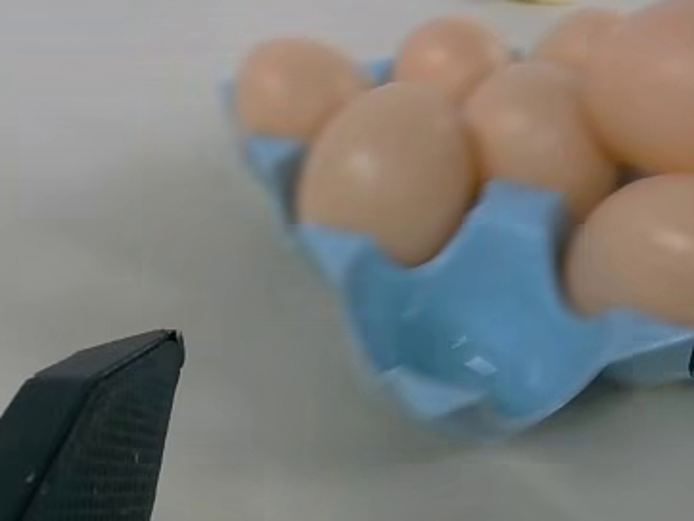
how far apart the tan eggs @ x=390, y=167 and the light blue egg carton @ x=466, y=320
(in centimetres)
3.9 centimetres.

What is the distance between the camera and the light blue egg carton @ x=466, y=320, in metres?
0.163 metres.

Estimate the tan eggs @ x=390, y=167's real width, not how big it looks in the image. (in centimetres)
4.1 centimetres.

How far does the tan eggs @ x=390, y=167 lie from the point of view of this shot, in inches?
6.7 inches.

